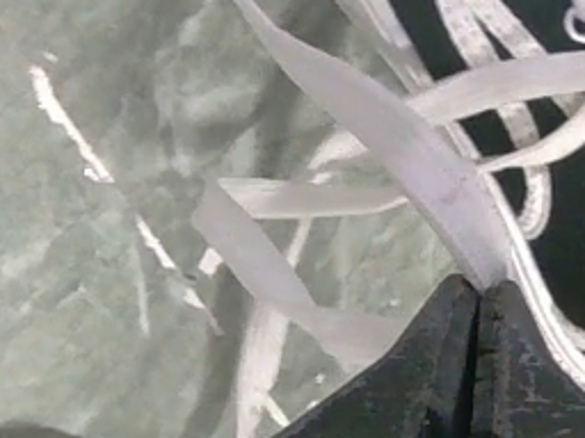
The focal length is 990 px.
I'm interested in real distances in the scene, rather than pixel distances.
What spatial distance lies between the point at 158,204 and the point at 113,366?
41 mm

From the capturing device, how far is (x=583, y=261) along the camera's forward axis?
22.7 centimetres

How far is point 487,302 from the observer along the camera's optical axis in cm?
12.7

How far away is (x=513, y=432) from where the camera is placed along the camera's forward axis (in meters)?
0.085

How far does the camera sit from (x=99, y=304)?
9.35 inches

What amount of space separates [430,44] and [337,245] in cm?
8.1

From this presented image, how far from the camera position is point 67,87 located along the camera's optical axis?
214mm

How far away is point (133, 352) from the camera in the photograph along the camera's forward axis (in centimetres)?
24.7

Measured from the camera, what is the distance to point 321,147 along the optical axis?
0.250 metres

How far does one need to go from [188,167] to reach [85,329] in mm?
43

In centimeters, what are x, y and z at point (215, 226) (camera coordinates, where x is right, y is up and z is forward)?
(-1.5, -0.2, 22.8)

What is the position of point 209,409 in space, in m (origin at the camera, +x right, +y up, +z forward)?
(-0.019, -0.048, 0.265)

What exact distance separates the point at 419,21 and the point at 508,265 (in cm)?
7.2

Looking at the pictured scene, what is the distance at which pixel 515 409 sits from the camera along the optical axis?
9.1 cm

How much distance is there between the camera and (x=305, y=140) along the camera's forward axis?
24.7cm

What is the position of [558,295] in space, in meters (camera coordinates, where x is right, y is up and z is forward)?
(0.065, -0.019, 0.235)
